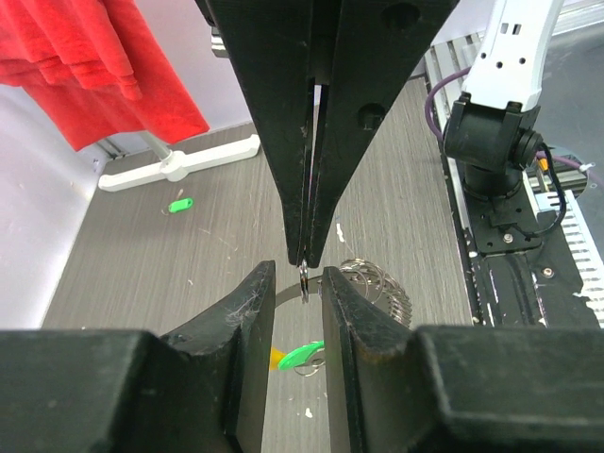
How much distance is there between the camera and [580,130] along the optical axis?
1.550 feet

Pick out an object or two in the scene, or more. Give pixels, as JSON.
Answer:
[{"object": "curved yellow-orange tag", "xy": [276, 359]}, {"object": "green plastic tag", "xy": [303, 356]}]

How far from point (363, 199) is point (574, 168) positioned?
0.861 feet

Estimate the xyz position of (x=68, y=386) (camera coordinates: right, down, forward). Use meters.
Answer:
(-0.021, 0.014, 0.032)

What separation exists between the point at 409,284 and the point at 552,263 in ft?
0.513

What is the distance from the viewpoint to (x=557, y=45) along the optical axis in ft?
1.811

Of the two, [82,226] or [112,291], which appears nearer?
[112,291]

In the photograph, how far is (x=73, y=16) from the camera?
392mm

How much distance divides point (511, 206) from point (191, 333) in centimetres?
46.1

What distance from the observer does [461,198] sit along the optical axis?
48.3cm

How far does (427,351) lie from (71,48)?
20.46 inches

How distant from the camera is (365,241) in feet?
1.658

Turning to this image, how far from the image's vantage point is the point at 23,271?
0.654 m

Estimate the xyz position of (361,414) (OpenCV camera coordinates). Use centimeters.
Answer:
(1.1, 3.3, 6.5)

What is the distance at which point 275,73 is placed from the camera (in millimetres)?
91

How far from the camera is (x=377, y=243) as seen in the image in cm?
49.7

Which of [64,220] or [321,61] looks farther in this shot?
[64,220]

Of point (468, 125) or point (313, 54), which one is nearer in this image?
point (313, 54)
